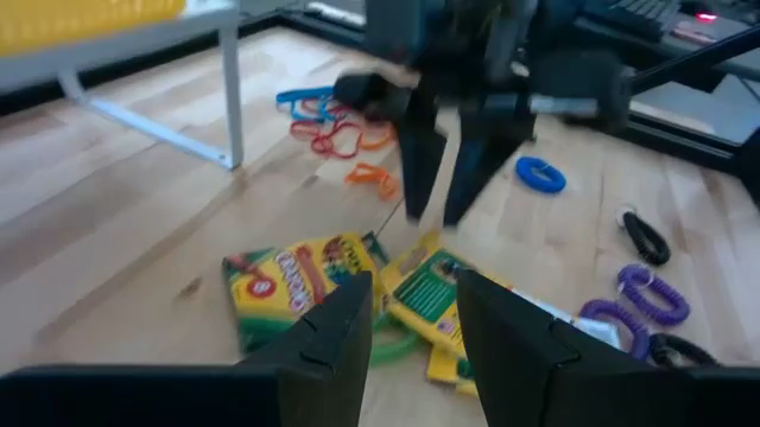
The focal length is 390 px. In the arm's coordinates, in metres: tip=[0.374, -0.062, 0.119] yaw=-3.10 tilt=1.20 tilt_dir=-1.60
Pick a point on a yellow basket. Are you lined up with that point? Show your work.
Yellow basket: at (43, 24)
Where the gripper would land if lowered straight down: below the image
Offset right in the image ~ -0.171 m
Offset up in the image ~ 0.122 m
Image right, in the arm's axes = (cos(yaw), sin(yaw)) = (cos(-3.10), sin(-3.10)) = (-0.999, -0.042)
Image up, in the arm's axes = (-sin(yaw), cos(yaw)) = (0.042, -0.999)
Move = offset right * image right + offset up * image up = -0.171 * (-0.999, -0.042) + 0.122 * (0.042, -0.999) = (0.176, -0.115) m
New position = tip + move = (0.374, -0.062) + (0.176, -0.115) = (0.550, -0.177) m
Distance to move = sqrt(0.176**2 + (-0.115)**2) = 0.210 m
Lined up (within 0.02 m)? 0.210 >= 0.02, so no
